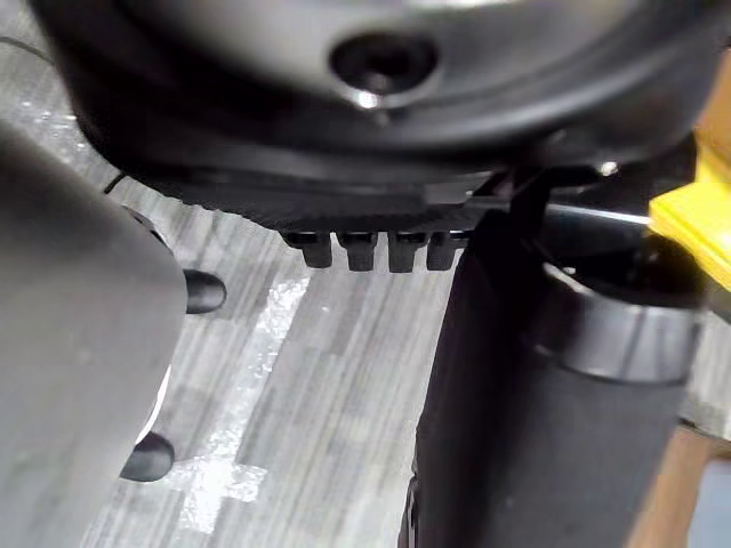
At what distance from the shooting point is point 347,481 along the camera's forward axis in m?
0.65

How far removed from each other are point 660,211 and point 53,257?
0.99 metres

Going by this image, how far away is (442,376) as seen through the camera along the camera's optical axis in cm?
6.9

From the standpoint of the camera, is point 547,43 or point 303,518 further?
point 303,518

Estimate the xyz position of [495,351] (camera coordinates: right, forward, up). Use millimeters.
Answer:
(17, 52, -9)

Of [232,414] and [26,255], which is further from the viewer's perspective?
[232,414]

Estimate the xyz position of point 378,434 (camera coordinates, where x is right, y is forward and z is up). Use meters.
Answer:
(-0.005, 0.660, -0.277)

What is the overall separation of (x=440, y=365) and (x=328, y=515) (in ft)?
2.31

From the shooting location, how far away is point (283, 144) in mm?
48

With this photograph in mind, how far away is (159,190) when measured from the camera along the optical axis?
62 mm

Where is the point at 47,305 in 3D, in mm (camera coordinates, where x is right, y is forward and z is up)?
(-112, 113, -5)

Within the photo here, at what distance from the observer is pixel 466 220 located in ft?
0.26

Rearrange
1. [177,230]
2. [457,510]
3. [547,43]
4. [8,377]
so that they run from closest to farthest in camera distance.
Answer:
[547,43]
[457,510]
[8,377]
[177,230]

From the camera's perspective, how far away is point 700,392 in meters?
0.85

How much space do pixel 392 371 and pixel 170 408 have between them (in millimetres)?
380

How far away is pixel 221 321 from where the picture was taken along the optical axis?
56.6cm

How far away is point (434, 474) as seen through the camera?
7.0 cm

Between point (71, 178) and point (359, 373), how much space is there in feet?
1.80

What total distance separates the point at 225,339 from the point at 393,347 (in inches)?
11.77

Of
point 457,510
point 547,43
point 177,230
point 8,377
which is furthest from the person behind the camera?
point 177,230

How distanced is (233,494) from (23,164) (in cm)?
62.9

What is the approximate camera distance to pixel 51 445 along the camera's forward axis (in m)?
0.12
